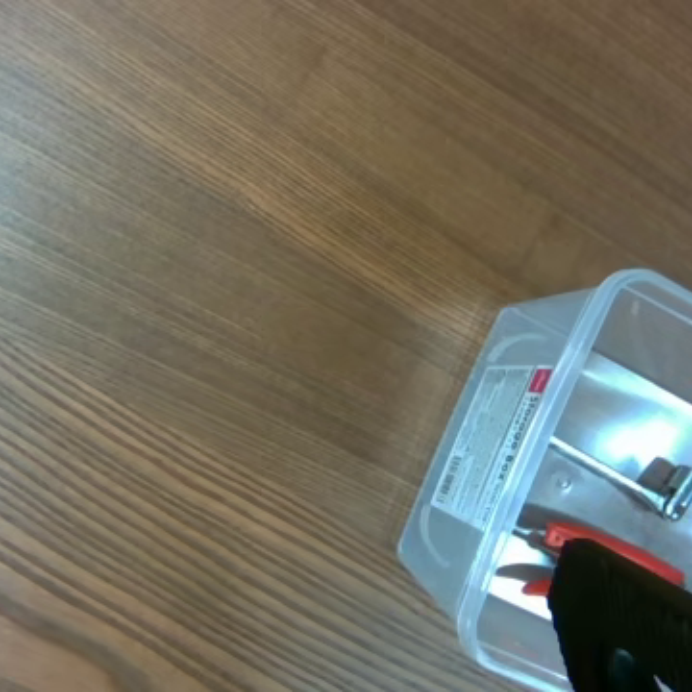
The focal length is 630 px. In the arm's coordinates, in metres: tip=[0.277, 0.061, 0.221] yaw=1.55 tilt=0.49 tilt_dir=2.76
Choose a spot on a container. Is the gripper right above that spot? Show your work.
Container: pixel (621, 373)
Where the gripper would land: (175, 411)
Error right in the picture ≈ 0.268 m
Error up in the picture ≈ 0.022 m
Picture right, in the arm's axes = (cos(yaw), sin(yaw)) = (cos(1.55), sin(1.55)) = (0.021, 1.000)
Picture up, in the arm's axes = (-sin(yaw), cos(yaw)) = (-1.000, 0.021)
Move = error right × picture right + error up × picture up = 0.268 × (0.021, 1.000) + 0.022 × (-1.000, 0.021) = (-0.016, 0.268) m
Target = tip + move = (0.277, 0.061) + (-0.016, 0.268) = (0.261, 0.329) m
Distance to move = √((-0.016)² + 0.268²) = 0.268 m
Lined up (within 0.02 m)? 0.268 ≥ 0.02, so no
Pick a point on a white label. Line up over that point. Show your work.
White label: pixel (506, 400)
Where the gripper would land: (175, 411)
Error right in the picture ≈ 0.156 m
Error up in the picture ≈ 0.010 m
Picture right, in the arm's axes = (cos(yaw), sin(yaw)) = (cos(1.55), sin(1.55)) = (0.021, 1.000)
Picture up, in the arm's axes = (-sin(yaw), cos(yaw)) = (-1.000, 0.021)
Move = error right × picture right + error up × picture up = 0.156 × (0.021, 1.000) + 0.010 × (-1.000, 0.021) = (-0.007, 0.156) m
Target = tip + move = (0.277, 0.061) + (-0.007, 0.156) = (0.270, 0.217) m
Distance to move = √((-0.007)² + 0.156²) = 0.156 m
Lined up before moving (within 0.02 m)? 0.156 ≥ 0.02, so no
